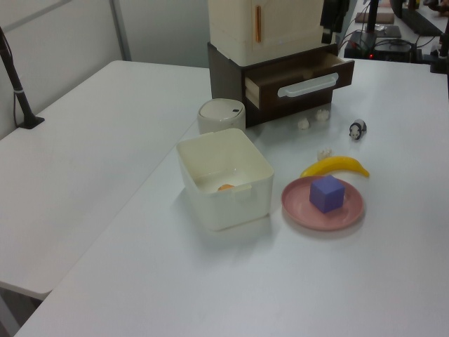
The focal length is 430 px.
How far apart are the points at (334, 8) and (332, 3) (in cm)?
1.1
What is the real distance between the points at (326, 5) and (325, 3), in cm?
0.7
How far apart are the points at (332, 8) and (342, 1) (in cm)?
5.1
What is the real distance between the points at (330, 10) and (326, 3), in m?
0.018
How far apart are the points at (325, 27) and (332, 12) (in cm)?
3.9
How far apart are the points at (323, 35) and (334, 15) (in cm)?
4.8
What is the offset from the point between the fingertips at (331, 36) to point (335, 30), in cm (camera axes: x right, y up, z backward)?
1.8, 2.5, -3.1
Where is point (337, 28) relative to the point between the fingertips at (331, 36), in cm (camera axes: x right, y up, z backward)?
2.0, 2.9, -2.6
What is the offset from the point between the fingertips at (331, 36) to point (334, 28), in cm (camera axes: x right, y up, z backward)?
1.6, 3.0, -2.9
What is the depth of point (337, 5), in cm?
94.6
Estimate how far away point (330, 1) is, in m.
0.918
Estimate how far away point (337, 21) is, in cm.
104.1
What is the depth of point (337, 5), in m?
0.947
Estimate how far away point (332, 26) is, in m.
0.955
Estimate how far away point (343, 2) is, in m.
0.951
